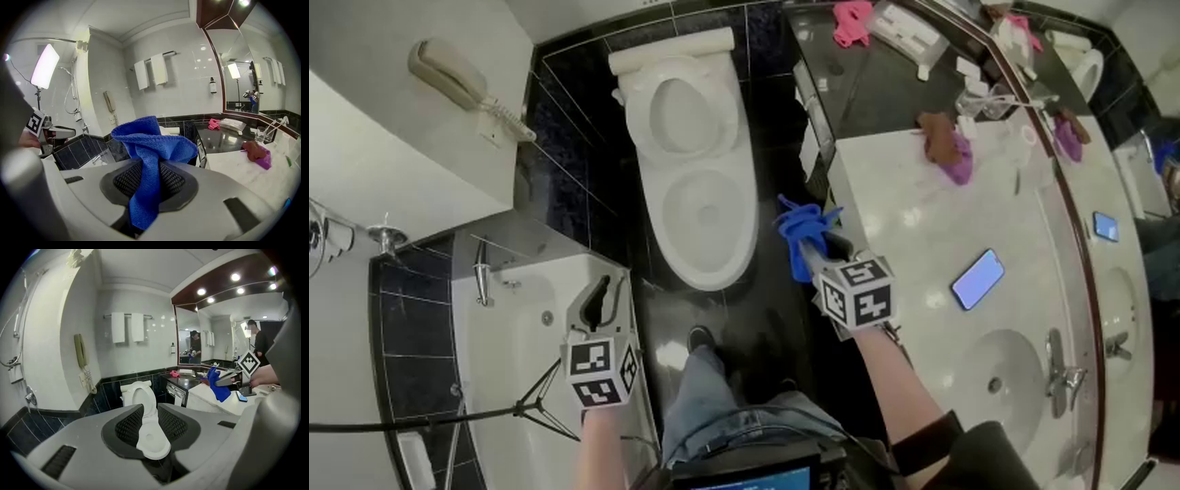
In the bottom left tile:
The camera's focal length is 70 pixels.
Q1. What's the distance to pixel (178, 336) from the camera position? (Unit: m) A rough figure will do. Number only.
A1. 1.06

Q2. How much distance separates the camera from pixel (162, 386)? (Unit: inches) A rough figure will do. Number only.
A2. 42

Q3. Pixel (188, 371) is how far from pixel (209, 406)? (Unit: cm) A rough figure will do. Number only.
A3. 64

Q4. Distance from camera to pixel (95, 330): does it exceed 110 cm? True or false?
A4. False

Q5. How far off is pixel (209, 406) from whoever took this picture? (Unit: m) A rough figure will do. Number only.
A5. 0.41

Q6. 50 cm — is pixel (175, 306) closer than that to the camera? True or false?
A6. False

